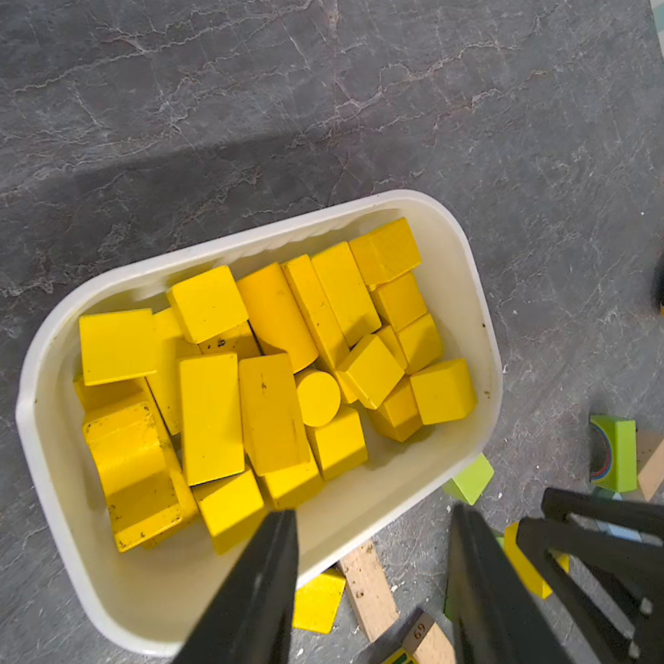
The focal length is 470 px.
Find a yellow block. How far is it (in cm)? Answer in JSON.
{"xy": [207, 299], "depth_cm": 23.8}
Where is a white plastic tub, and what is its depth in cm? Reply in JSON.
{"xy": [147, 590], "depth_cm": 22.5}
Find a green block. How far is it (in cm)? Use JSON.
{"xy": [472, 488], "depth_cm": 33.0}
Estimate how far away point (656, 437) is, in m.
0.46
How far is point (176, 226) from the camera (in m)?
0.28
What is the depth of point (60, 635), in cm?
23.3
